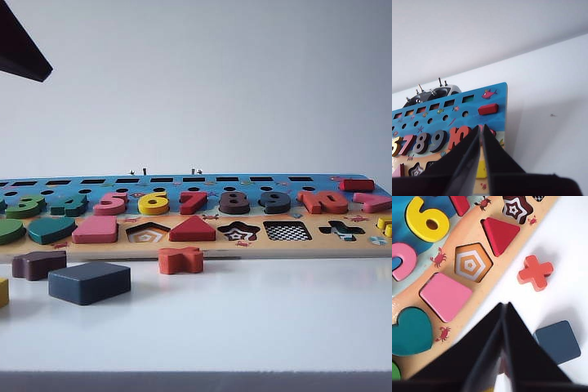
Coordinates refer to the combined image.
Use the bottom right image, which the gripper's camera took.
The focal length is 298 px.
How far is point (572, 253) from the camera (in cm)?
33.4
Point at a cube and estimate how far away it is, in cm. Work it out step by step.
Location: (558, 341)
Endpoints: (550, 325), (564, 362)
Size in pixels = sqrt((564 - 550)^2 + (362 - 325)^2) = 40 px
Real size: about 3.5 cm
Depth = focal length * real size / size in pixels = 298 * 3.5 / 40 = 26.1 cm
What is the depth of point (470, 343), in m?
0.084
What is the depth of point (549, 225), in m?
0.340
